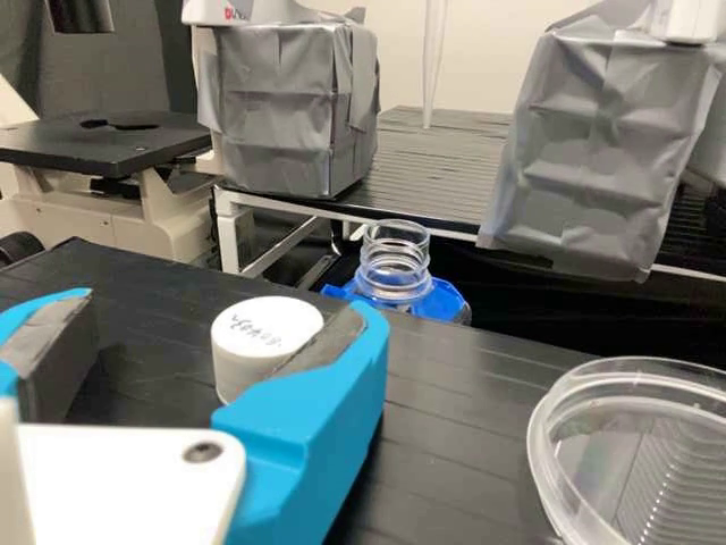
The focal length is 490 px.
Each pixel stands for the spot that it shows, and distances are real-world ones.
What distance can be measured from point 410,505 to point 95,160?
332 millimetres

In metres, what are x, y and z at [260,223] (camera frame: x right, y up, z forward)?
(-0.104, 0.051, 0.500)

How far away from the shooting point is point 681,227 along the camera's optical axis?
13.37 inches

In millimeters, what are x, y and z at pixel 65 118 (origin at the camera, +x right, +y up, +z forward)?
(-296, 154, 499)

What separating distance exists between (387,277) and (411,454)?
11.0 centimetres

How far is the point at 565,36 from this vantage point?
0.805ft

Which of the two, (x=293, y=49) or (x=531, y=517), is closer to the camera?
(x=531, y=517)

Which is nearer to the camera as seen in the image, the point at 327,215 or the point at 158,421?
the point at 158,421

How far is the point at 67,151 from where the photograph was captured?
0.379 meters

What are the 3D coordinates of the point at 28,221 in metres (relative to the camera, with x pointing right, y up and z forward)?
(-0.313, 0.048, 0.470)

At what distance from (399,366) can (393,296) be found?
0.059m

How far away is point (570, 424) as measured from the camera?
166 mm

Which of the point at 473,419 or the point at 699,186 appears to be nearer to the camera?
the point at 473,419

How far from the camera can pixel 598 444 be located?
0.167 m

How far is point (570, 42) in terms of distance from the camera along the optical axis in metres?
0.245

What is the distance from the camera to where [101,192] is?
47.7 centimetres

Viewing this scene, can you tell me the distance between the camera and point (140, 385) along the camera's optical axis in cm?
17.9

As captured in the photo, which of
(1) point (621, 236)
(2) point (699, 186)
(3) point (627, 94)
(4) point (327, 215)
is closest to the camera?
(3) point (627, 94)

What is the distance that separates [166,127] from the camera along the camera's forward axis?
0.464 metres

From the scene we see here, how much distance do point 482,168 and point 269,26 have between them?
0.241 meters

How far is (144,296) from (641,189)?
0.841 feet

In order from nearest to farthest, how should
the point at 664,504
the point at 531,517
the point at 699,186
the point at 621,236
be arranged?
the point at 531,517 → the point at 664,504 → the point at 621,236 → the point at 699,186

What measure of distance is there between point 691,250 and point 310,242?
46.4 centimetres
